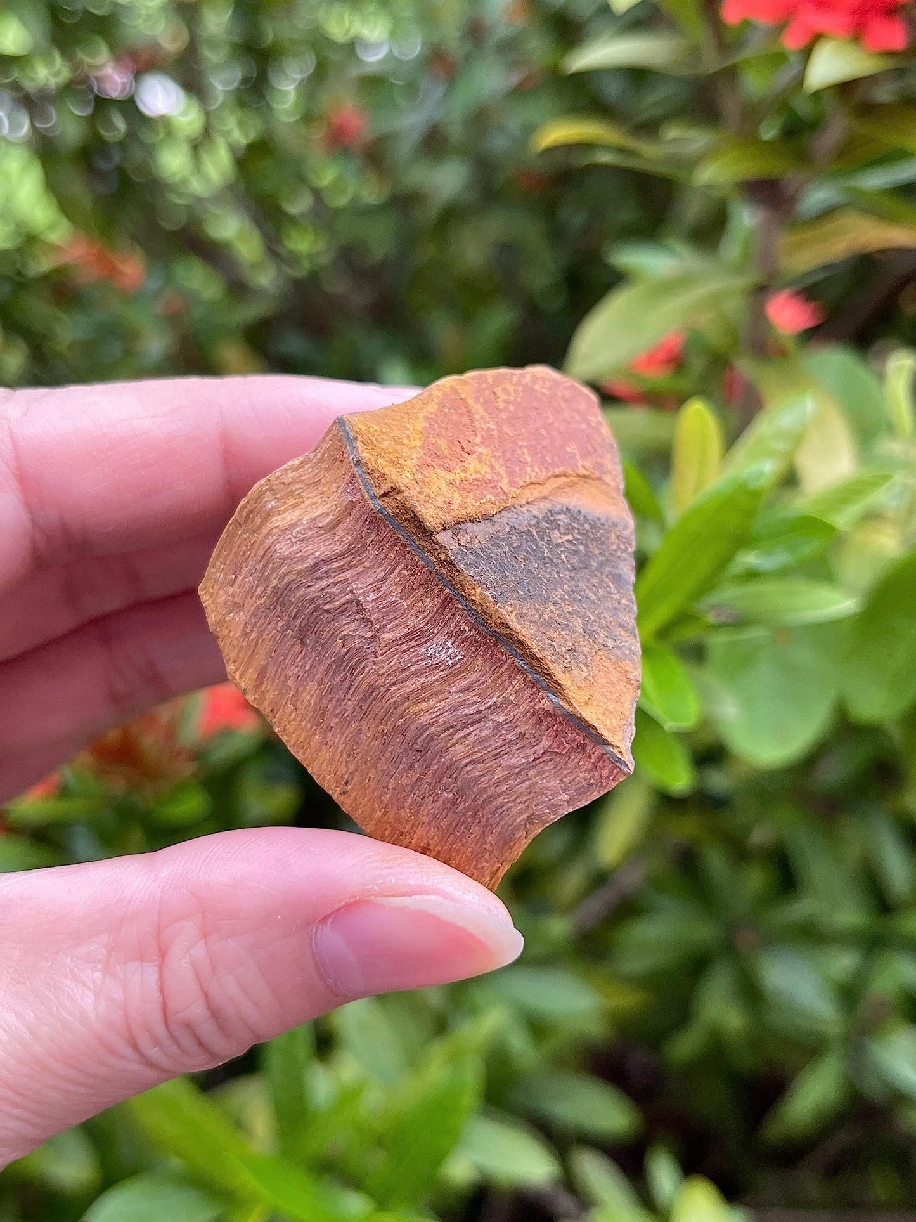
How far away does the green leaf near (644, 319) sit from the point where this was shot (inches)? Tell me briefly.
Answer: The green leaf near (644, 319) sits about 11.8 inches away.
